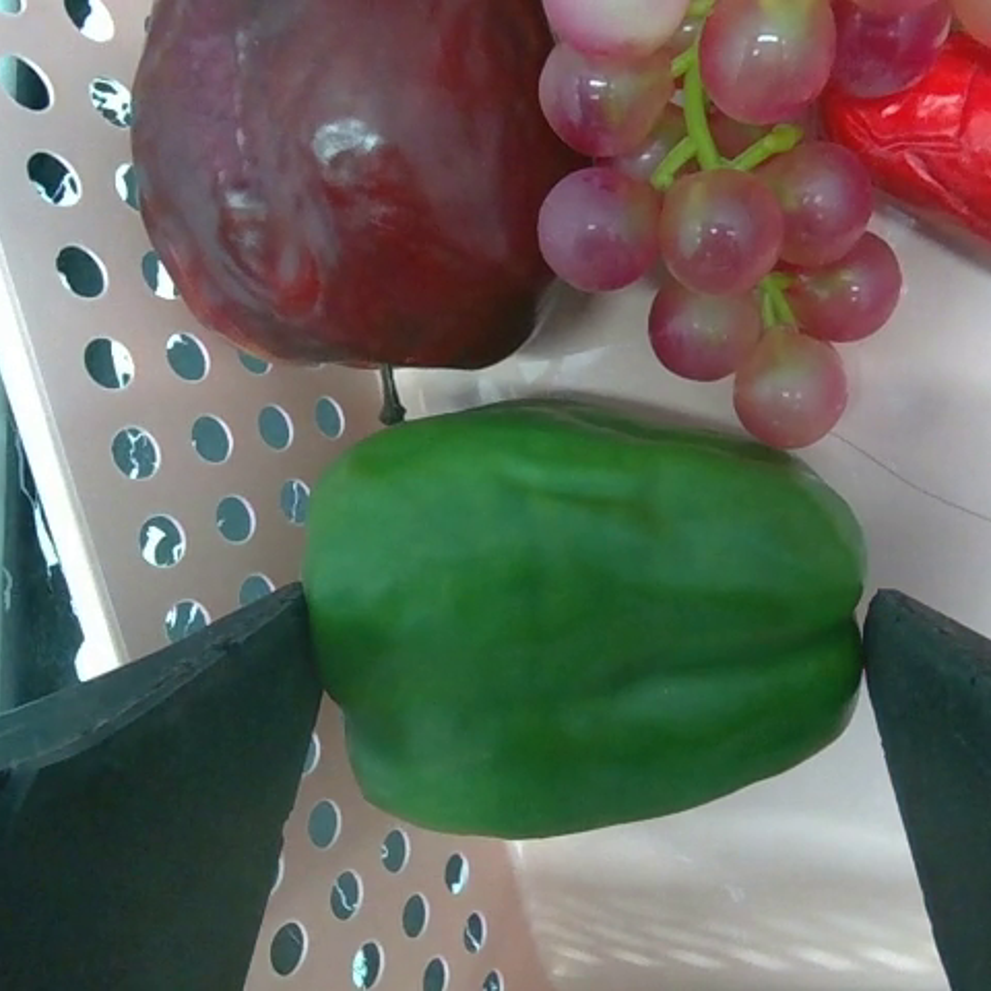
Compared with the fingertips, the green pepper sits off to the side by 0.1 cm to the left.
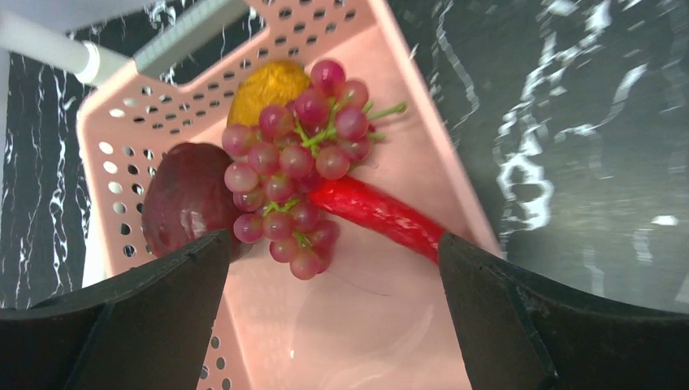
Compared with the fingertips, the red fruit at column 190, row 209 sits off to the side by 8.5 cm to the left.
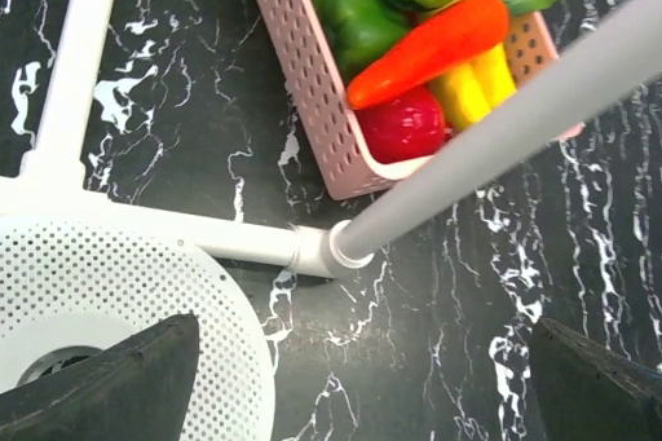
Compared with the fingertips, the orange carrot sits off to the side by 7.1 cm to the right.
